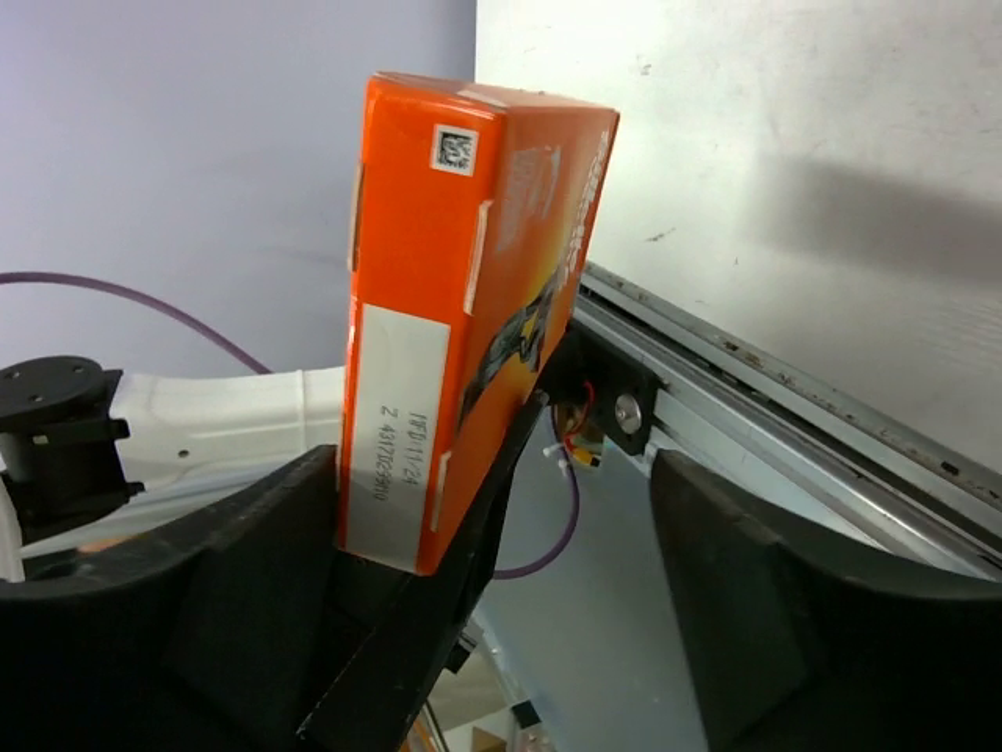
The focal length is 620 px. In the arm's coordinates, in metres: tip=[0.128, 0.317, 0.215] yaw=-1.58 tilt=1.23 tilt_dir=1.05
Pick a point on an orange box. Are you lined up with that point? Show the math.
Orange box: at (481, 179)
Going straight down, the gripper lands: right of the image
Error right in the image ≈ 0.032 m (measured parallel to the ground, though from here the point appears left of the landing spot)
Error up in the image ≈ 0.065 m
Image right, in the arm's axes = (cos(yaw), sin(yaw)) = (cos(-1.58), sin(-1.58)) = (-0.009, -1.000)
Image up, in the arm's axes = (-sin(yaw), cos(yaw)) = (1.000, -0.009)
Move = error right * image right + error up * image up = 0.032 * (-0.009, -1.000) + 0.065 * (1.000, -0.009) = (0.065, -0.033) m
Target = tip + move = (0.128, 0.317) + (0.065, -0.033) = (0.193, 0.284) m
Distance to move = sqrt(0.065^2 + (-0.033)^2) = 0.073 m
Lined up (within 0.02 m)? 0.073 >= 0.02, so no
